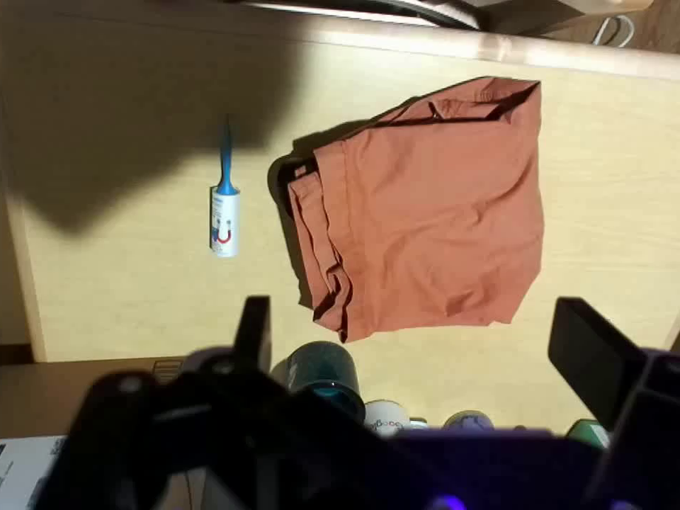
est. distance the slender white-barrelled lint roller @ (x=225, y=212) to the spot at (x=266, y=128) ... 10.9 cm
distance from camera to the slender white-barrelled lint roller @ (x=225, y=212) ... 60.7 cm
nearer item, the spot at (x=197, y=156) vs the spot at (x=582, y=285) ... the spot at (x=197, y=156)
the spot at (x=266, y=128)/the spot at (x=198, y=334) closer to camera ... the spot at (x=266, y=128)
